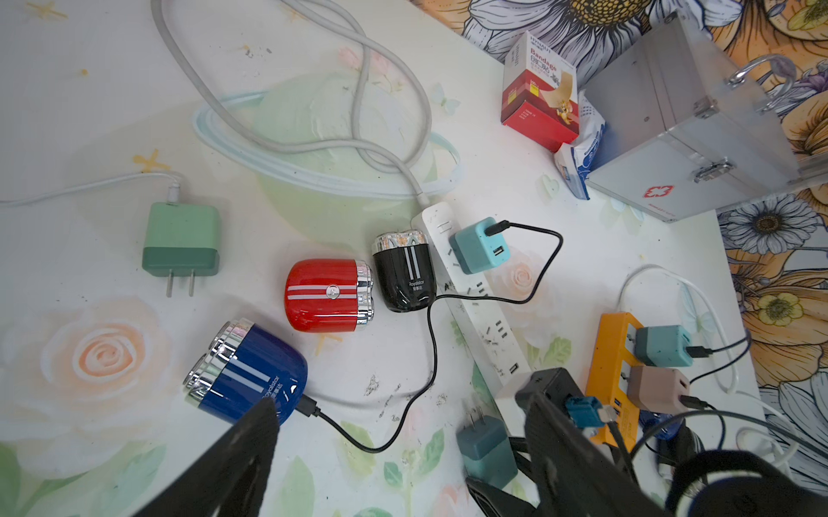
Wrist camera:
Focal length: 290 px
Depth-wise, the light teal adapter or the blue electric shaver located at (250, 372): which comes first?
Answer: The blue electric shaver is nearer the lens.
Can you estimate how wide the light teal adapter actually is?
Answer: The light teal adapter: about 1.9 in.
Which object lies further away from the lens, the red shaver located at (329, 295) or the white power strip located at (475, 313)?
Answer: Probably the white power strip.
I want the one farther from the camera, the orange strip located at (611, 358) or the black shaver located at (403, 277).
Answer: The orange strip sits farther back.
